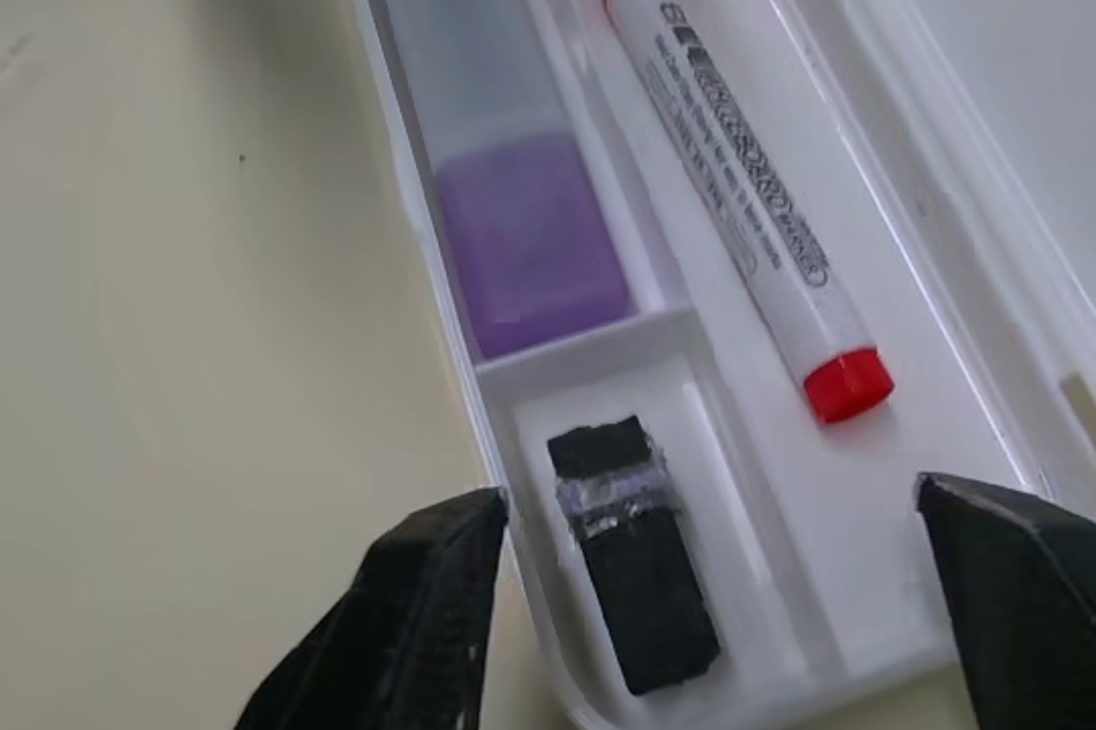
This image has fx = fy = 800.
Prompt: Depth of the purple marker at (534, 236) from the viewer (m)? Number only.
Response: 0.140

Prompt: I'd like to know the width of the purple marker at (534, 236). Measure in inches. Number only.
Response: 1.1

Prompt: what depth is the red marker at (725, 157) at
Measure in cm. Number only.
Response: 13.7

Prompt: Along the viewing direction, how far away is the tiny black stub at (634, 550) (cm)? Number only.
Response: 11.3

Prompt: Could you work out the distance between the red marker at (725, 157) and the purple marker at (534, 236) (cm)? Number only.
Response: 3.6

